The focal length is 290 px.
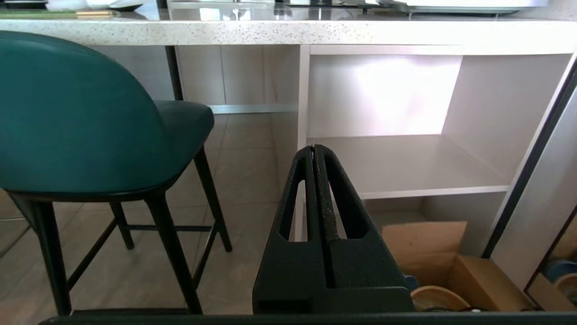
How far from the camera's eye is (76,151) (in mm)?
509

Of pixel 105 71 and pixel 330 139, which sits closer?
pixel 105 71

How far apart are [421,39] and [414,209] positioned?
0.863 m

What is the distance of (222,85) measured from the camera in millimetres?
2377

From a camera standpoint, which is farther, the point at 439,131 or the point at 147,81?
the point at 147,81

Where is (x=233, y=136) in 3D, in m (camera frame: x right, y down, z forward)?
(-0.421, -0.194, 2.099)

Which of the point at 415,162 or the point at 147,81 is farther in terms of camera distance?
the point at 147,81

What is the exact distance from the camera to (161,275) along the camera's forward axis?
3.548 ft

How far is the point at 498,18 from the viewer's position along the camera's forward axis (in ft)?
2.089

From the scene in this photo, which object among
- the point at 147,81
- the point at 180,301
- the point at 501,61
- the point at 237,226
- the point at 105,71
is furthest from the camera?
the point at 147,81

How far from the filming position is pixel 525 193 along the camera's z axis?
77.7cm

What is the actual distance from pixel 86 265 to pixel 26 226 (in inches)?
27.41

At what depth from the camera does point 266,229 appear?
130.6cm

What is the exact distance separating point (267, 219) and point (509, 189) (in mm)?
935

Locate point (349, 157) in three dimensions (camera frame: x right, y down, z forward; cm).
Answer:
(17.3, -1.9, 88.8)

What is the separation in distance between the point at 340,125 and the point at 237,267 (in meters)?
0.664

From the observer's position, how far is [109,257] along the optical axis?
1149 millimetres

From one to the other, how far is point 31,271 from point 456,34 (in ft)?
5.092

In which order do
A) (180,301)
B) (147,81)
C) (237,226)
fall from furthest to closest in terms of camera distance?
(147,81)
(237,226)
(180,301)

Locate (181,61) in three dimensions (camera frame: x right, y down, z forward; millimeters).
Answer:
(-862, -795, 2247)

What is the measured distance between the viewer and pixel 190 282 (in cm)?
77.5

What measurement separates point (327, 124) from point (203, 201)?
0.817 m

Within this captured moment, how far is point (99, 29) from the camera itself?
1.616 ft
